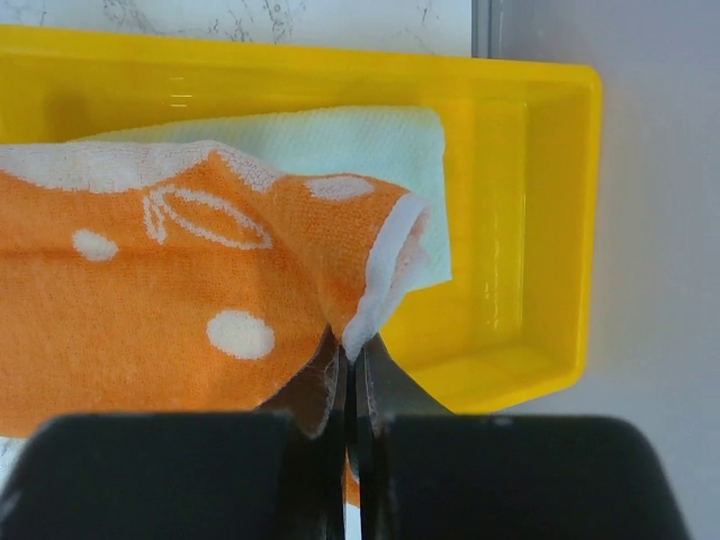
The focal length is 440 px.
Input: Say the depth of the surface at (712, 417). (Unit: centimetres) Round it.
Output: 29
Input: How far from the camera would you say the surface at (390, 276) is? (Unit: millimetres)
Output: 125
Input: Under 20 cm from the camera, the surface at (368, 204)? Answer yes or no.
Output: Yes.
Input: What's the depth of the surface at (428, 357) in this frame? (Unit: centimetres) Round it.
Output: 37
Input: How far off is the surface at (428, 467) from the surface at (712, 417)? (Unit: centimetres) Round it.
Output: 36
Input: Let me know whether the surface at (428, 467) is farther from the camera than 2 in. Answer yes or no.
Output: No.
